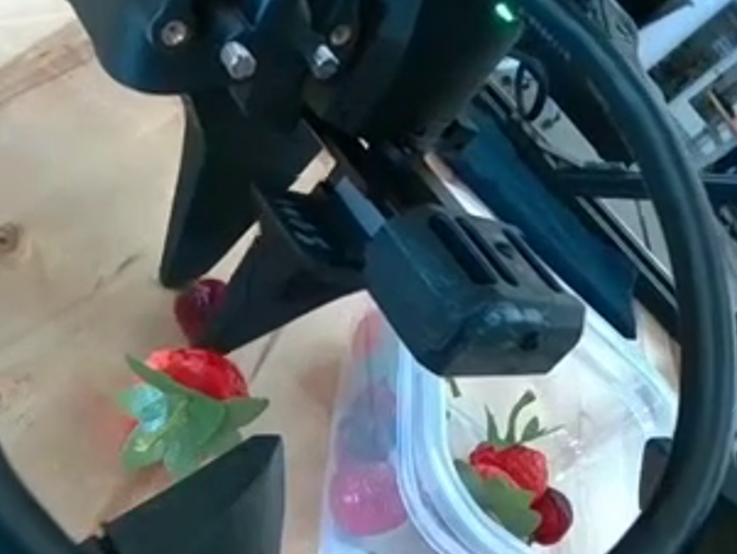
(1) What's the range from the camera to the surface at (x=126, y=552)?
Solution: From the lens, the surface at (x=126, y=552) is about 6.9 centimetres away.
(2) quick q: the surface at (x=510, y=408) farther from cam than the surface at (x=339, y=459)? True or false?
Solution: true
(3) what depth is the surface at (x=451, y=508) at
Solution: The image puts the surface at (x=451, y=508) at a depth of 18.7 centimetres.
(4) Determine whether the surface at (x=140, y=47) or the surface at (x=463, y=219) is closer to the camera.
Solution: Of the surface at (x=140, y=47) and the surface at (x=463, y=219), the shallower in depth is the surface at (x=140, y=47).
(5) What's the distance to the surface at (x=216, y=297) from the camera position?
Solution: The depth of the surface at (x=216, y=297) is 22.7 centimetres.
(6) Measure the surface at (x=216, y=297) to the surface at (x=510, y=408), straight line.
Solution: Measured point to point, the surface at (x=216, y=297) and the surface at (x=510, y=408) are 15.1 centimetres apart.
